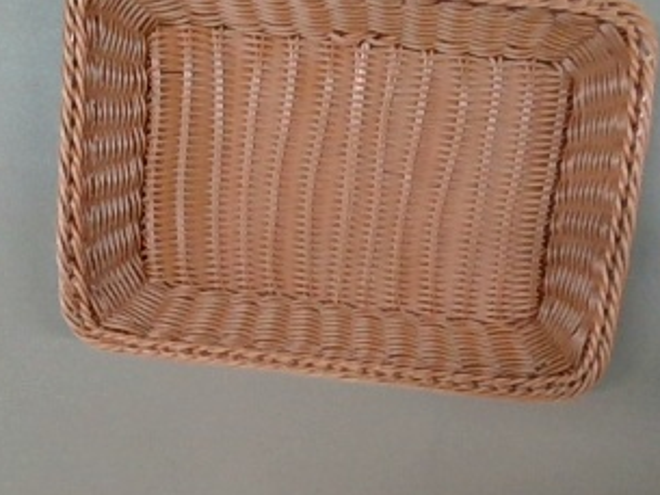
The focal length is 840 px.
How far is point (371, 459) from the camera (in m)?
0.605
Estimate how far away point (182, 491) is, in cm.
61.4
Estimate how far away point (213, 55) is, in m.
0.543
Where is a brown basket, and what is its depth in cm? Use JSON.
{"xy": [342, 169], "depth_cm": 55.6}
